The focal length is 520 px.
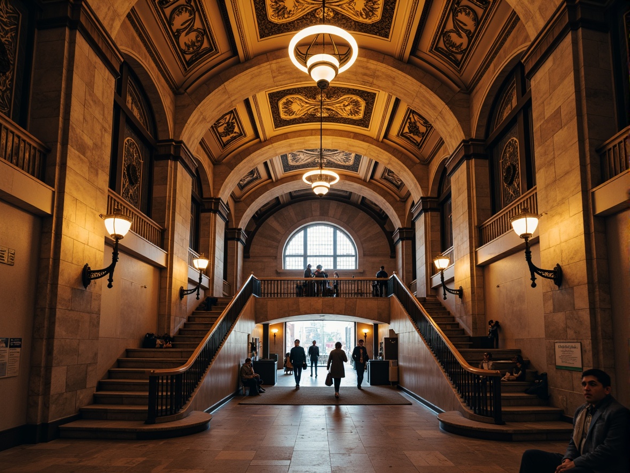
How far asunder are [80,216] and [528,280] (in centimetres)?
845

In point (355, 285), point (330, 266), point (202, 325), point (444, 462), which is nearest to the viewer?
point (444, 462)

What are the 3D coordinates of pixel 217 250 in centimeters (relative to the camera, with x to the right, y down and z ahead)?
(-364, 53, 1915)

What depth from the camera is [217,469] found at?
5.69m

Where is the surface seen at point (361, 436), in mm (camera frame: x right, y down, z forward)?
(688, 2979, 7672)

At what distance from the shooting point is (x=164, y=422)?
7764mm

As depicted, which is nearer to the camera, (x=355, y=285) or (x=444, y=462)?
(x=444, y=462)

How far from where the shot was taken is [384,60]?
13618 mm

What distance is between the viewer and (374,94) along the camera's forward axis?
16.2 meters

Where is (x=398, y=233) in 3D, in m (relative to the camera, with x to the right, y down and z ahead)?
(3.82, -0.14, 23.63)

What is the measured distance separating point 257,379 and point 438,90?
911 centimetres

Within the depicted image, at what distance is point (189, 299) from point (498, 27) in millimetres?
11038

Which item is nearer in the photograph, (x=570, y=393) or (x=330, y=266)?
(x=570, y=393)

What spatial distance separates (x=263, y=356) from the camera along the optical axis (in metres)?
25.2

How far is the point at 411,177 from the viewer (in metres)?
18.9

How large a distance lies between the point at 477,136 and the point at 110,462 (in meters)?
11.4

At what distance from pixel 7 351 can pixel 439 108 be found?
38.1ft

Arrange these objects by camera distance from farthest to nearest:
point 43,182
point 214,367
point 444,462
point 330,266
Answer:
point 330,266
point 214,367
point 43,182
point 444,462

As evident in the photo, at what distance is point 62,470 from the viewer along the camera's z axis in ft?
18.4

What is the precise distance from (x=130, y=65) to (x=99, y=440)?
801cm

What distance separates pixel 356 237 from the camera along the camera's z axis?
2703cm

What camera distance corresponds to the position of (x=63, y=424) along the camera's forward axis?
7443 millimetres

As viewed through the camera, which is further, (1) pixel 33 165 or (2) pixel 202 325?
(2) pixel 202 325
